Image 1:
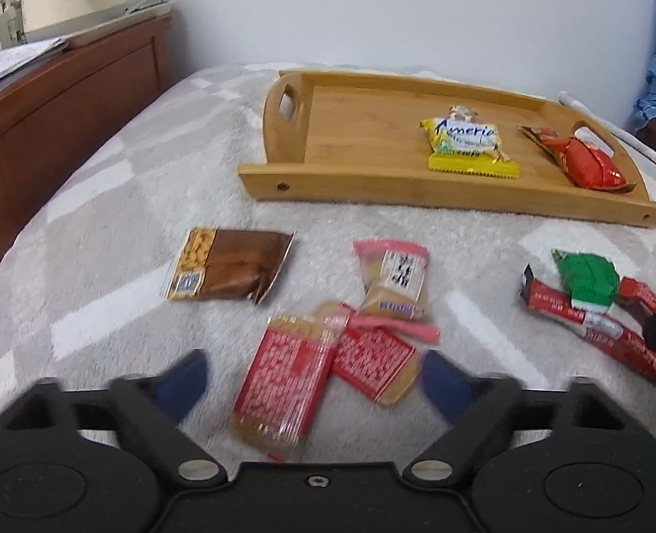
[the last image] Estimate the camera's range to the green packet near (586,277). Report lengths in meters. 0.207
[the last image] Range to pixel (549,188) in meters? 0.265
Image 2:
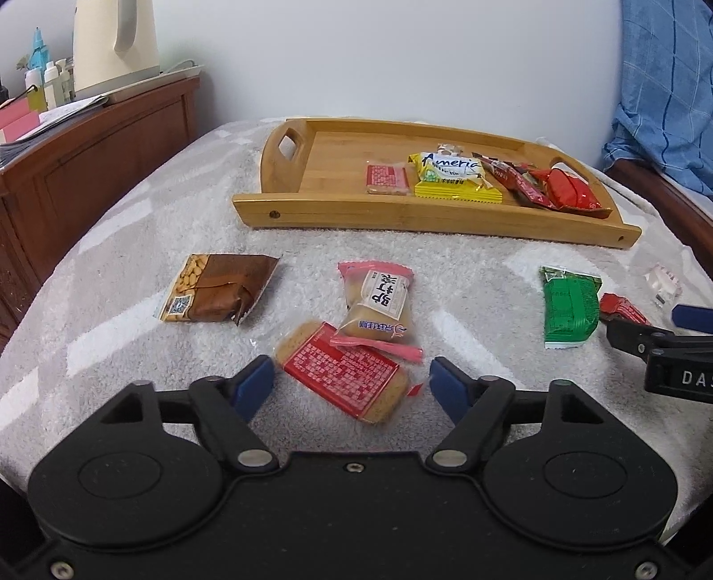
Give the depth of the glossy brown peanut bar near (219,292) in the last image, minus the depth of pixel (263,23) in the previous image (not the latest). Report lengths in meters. -0.444
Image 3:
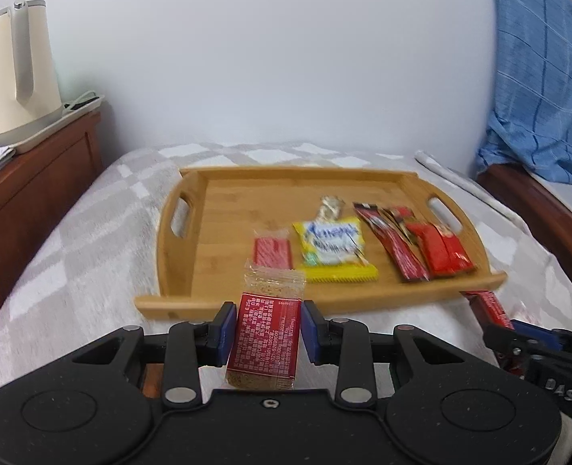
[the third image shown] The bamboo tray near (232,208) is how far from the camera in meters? 0.370
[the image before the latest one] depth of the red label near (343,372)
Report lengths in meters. 0.157
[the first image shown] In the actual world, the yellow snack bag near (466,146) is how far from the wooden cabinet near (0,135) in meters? 0.427
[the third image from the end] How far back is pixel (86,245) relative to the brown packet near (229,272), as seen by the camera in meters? 0.043
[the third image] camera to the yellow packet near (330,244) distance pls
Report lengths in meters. 0.297
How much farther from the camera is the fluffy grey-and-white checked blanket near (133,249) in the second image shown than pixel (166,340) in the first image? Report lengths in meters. 0.038
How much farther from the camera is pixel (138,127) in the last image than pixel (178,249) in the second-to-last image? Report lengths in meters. 0.381
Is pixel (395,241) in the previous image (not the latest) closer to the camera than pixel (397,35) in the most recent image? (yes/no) yes
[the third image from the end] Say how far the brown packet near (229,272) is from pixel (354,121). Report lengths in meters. 0.227
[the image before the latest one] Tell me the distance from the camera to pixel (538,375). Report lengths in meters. 0.165
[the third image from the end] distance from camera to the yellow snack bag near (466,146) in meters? 0.299
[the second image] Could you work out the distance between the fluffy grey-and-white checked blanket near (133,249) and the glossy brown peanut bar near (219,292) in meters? 0.132
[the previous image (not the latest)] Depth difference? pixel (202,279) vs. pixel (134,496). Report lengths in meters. 0.149
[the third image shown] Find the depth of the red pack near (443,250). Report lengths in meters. 0.283
